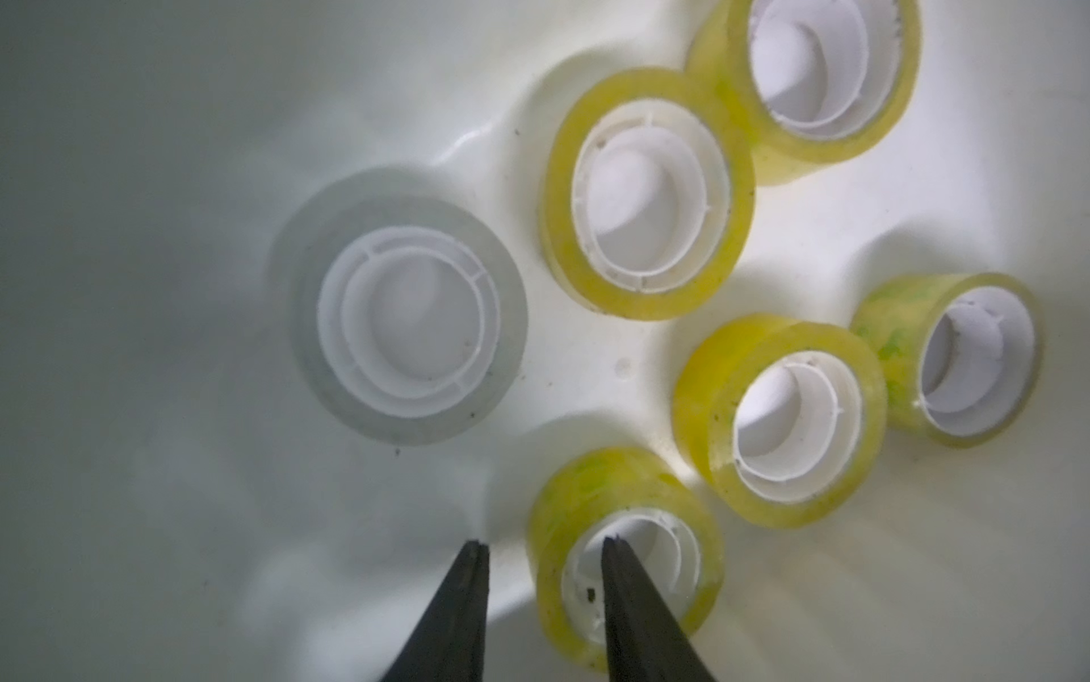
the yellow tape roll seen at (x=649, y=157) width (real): 0.047 m
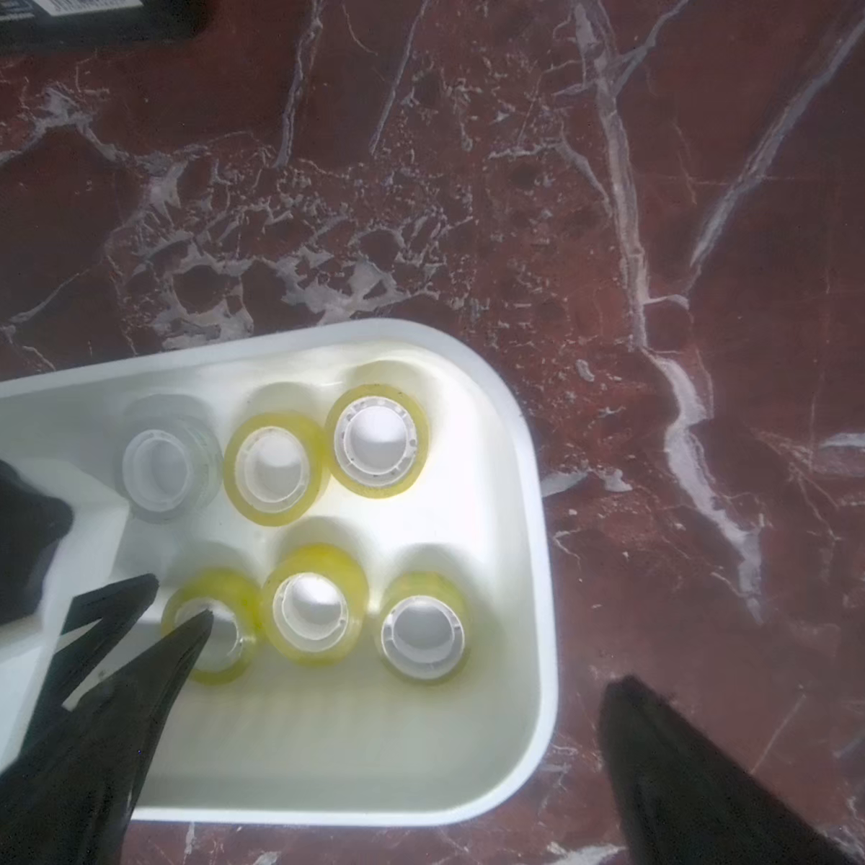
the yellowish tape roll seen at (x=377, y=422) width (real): 0.043 m
